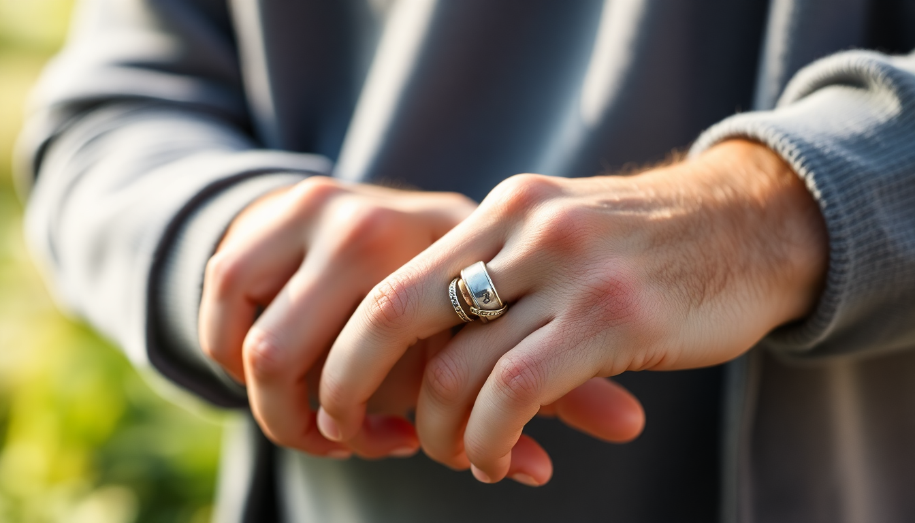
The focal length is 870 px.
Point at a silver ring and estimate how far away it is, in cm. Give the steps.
Location: (482, 292)
Edges: (470, 265), (494, 319)
Size in the image = √((494 − 470)² + (319 − 265)²) = 59 px
True size ≈ 2.0 cm
Depth = focal length × true size ÷ size in the image = 870 × 2.0 ÷ 59 = 29.5 cm
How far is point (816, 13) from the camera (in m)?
0.378
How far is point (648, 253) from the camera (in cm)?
31.0
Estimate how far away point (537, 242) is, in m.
0.300
